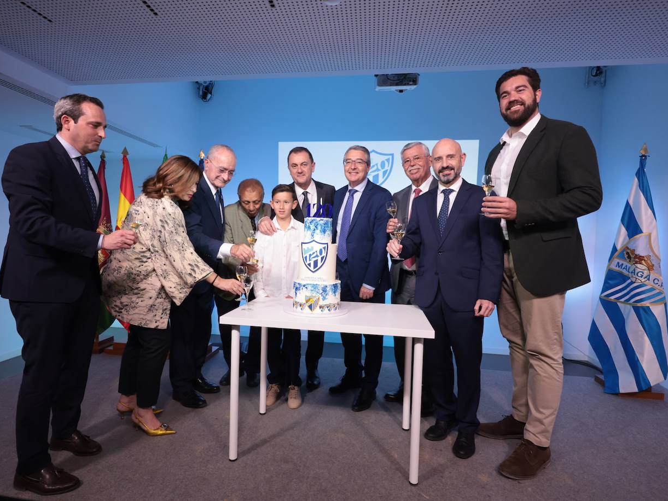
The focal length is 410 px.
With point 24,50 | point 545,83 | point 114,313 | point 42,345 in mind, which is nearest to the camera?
point 42,345

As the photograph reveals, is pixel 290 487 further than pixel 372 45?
No

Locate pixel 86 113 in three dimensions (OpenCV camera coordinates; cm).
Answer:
(-124, -69, 200)

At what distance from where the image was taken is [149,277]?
2.39 meters

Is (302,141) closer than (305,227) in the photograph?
No

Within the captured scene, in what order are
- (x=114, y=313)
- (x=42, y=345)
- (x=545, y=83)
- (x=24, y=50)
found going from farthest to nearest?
1. (x=545, y=83)
2. (x=24, y=50)
3. (x=114, y=313)
4. (x=42, y=345)

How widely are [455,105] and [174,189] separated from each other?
3.88m

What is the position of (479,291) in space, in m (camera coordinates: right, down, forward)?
(0.82, 0.23, 2.35)

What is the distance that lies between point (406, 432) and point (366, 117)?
385 cm

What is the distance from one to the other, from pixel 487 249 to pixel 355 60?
5.80ft

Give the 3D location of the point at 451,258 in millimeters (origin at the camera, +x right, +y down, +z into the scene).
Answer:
(676, 46, 2386)

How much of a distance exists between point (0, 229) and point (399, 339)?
417 cm

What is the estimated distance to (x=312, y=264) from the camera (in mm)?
2185

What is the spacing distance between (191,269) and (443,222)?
153cm

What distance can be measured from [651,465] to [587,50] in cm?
265

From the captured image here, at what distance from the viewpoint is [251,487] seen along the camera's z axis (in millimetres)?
2046

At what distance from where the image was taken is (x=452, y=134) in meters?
5.10

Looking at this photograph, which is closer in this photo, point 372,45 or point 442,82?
point 372,45

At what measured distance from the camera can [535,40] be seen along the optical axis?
2.74 m

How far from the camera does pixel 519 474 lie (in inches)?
86.0

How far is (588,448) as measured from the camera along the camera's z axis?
2.59 metres

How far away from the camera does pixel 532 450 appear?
226cm

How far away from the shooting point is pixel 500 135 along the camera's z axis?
5.04 meters
